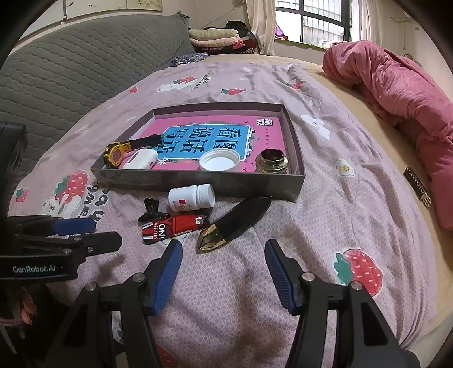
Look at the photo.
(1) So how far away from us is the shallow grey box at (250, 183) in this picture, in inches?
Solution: 7.0 inches
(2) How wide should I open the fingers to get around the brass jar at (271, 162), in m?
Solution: 0.036 metres
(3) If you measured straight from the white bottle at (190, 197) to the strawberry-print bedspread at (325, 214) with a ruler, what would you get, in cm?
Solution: 15.0 centimetres
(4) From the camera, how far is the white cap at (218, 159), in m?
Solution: 0.221 metres
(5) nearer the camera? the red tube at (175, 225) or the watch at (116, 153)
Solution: the red tube
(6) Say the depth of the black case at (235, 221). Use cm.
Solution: 16.6 centimetres
